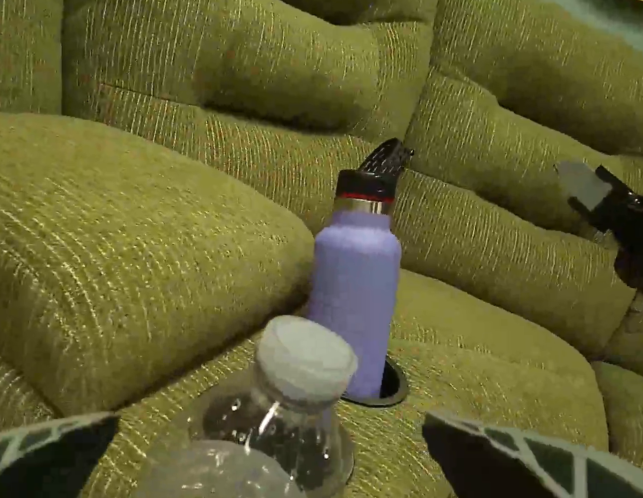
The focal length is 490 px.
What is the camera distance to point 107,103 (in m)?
0.61

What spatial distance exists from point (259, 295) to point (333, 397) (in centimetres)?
25.9

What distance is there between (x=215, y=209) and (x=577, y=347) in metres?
1.00

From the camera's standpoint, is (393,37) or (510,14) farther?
(510,14)

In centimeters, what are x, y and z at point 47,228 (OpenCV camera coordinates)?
(-15.6, -1.3, 26.2)

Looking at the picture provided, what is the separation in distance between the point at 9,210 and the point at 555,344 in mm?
935

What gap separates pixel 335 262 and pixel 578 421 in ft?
1.61

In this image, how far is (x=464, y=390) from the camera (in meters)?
0.58

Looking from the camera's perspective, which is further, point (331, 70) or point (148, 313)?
point (331, 70)

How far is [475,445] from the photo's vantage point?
9.3 cm

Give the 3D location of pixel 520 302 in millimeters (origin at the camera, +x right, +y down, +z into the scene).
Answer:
(424, 110, 1042)

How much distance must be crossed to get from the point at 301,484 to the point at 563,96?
1.14 meters

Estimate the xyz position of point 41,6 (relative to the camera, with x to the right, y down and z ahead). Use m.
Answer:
(-0.347, -0.312, 0.563)

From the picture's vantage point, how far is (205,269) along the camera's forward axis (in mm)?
323

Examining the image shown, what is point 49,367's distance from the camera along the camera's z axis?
0.24 metres

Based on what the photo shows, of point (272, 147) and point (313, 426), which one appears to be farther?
point (272, 147)

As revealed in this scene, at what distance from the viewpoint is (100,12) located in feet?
1.95

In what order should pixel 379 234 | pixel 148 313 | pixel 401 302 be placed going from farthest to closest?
pixel 401 302, pixel 379 234, pixel 148 313

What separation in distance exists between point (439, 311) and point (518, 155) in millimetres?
437

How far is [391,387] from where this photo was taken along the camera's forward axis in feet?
1.40

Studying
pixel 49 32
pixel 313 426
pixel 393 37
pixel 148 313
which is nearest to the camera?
pixel 313 426

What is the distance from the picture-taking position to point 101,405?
25.0 cm

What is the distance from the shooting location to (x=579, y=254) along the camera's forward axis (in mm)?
1060
